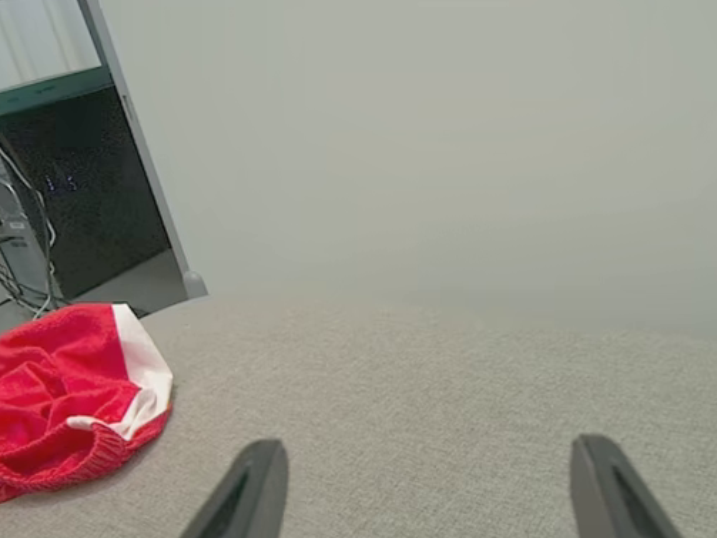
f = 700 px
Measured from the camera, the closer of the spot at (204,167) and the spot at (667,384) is the spot at (667,384).
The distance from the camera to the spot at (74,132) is 197.5 centimeters.
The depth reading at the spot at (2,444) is 41.6 centimeters.
